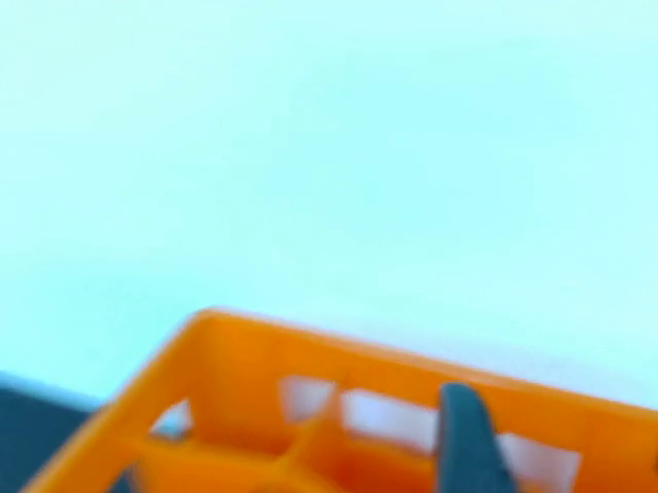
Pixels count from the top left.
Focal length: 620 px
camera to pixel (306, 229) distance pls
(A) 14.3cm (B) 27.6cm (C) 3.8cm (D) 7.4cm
B
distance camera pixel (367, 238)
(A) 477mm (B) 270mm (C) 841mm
B
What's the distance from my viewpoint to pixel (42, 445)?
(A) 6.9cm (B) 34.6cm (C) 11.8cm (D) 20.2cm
B
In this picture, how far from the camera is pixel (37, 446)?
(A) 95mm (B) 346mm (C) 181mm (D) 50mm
B
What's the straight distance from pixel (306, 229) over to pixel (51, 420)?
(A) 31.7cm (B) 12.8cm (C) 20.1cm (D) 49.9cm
C
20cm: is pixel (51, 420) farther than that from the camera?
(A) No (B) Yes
B
